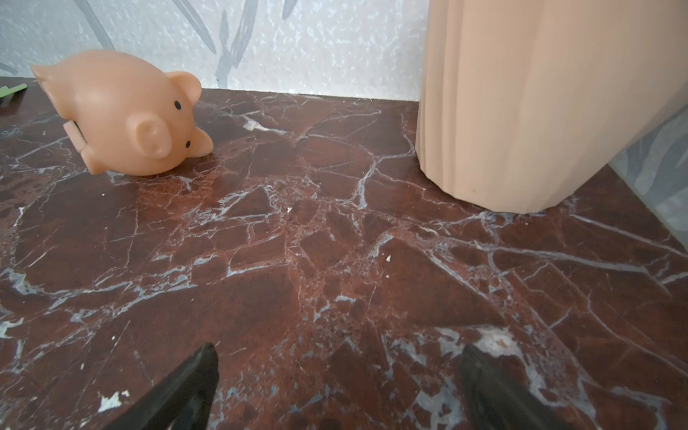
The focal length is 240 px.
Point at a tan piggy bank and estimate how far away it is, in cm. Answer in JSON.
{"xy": [127, 105], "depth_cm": 20.4}
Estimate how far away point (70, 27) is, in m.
0.419
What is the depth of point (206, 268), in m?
0.195
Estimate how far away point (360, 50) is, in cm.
37.3
